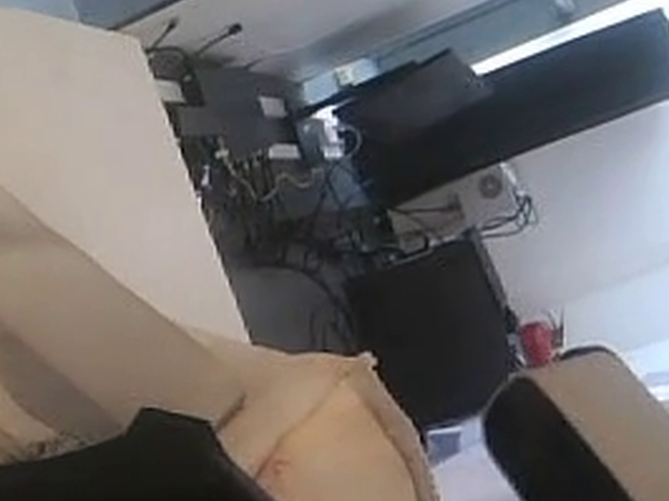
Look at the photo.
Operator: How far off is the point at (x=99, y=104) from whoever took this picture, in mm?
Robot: 696 mm.
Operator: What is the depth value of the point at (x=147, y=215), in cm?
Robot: 70.2 cm.
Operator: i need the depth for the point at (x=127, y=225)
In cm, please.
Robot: 66.9 cm.
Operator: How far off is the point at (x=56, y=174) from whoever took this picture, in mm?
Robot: 612 mm.
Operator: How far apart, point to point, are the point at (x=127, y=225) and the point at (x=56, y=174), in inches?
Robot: 2.6 in.
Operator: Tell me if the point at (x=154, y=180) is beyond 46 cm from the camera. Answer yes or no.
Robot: Yes.
